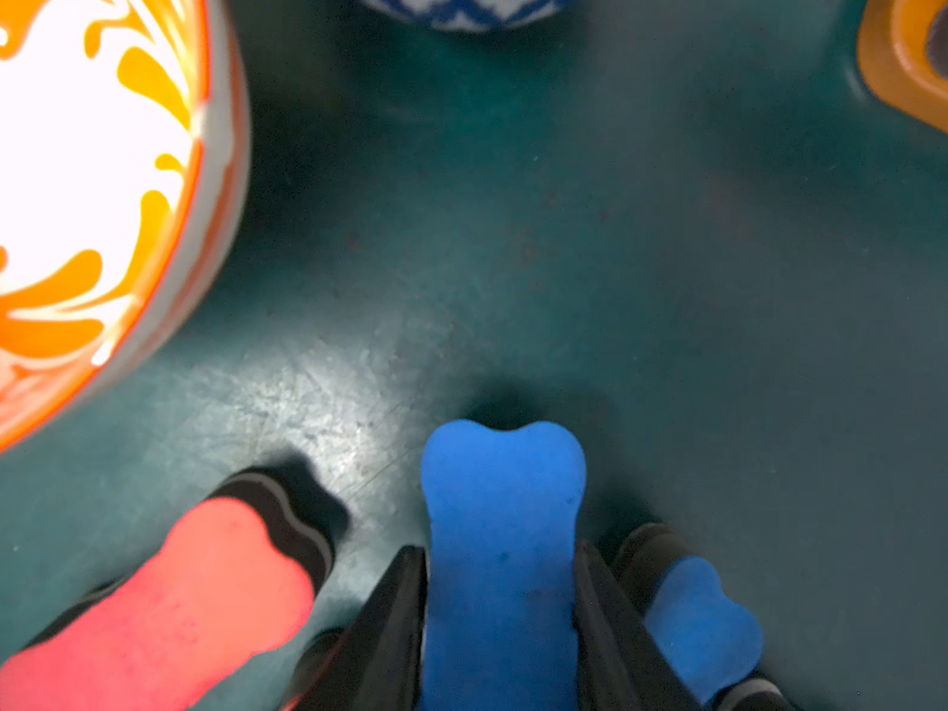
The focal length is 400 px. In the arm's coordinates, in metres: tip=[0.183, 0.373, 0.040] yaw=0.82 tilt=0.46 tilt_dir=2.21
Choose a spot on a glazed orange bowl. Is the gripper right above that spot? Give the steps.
Glazed orange bowl: at (23, 179)
Where the gripper would land: (500, 578)
Gap right in the image: about -0.110 m
Gap up in the image: about 0.085 m
Image right, in the arm's axes = (cos(yaw), sin(yaw)) = (cos(0.82), sin(0.82)) = (0.682, 0.731)
Image up, in the arm's axes = (-sin(yaw), cos(yaw)) = (-0.731, 0.682)
Move = gap right * image right + gap up * image up = -0.110 * (0.682, 0.731) + 0.085 * (-0.731, 0.682) = (-0.137, -0.022) m
New position = tip + move = (0.183, 0.373) + (-0.137, -0.022) = (0.046, 0.351) m
Length of the move = sqrt((-0.137)^2 + (-0.022)^2) = 0.139 m
Lined up (within 0.02 m)? 0.139 >= 0.02, so no
